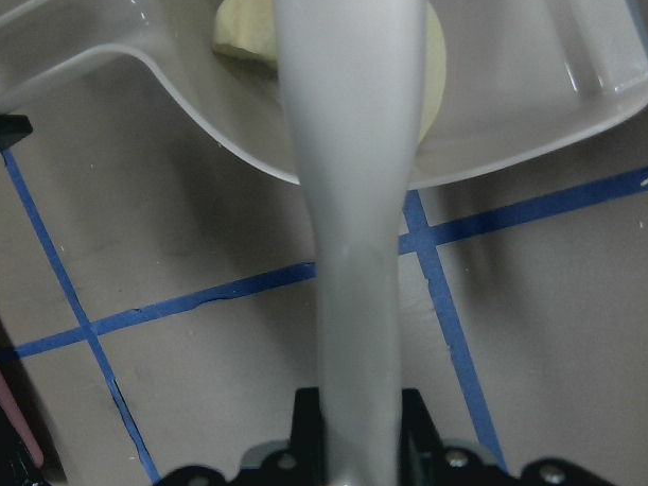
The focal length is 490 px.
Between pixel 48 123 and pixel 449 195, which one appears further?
pixel 48 123

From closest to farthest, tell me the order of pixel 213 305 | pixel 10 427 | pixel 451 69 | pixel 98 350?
1. pixel 451 69
2. pixel 213 305
3. pixel 98 350
4. pixel 10 427

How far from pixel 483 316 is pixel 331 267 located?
0.464 ft

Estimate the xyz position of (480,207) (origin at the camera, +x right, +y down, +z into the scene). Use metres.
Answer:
(0.072, -0.016, 0.227)

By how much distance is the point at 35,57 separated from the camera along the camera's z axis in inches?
8.06

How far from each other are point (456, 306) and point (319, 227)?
0.454 ft

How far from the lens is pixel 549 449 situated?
24.9 cm

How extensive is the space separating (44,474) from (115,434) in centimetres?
10.2

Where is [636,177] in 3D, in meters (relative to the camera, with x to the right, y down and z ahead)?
(0.129, -0.027, 0.203)

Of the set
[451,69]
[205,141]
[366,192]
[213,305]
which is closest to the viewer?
[366,192]

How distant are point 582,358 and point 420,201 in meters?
0.10

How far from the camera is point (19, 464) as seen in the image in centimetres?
36.3

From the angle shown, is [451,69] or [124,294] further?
[124,294]

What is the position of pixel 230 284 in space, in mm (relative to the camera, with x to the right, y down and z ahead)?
(-54, 24, 285)

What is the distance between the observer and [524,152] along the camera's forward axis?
0.665 feet

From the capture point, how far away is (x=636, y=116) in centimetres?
19.7

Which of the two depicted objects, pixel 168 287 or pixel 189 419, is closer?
pixel 168 287

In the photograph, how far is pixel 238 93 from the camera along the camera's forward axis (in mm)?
217

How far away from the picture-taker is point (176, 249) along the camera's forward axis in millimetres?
291

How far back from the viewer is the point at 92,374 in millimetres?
346

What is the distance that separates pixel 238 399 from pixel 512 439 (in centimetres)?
16.0

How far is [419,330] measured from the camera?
10.01 inches

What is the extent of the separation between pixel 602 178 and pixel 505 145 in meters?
0.04
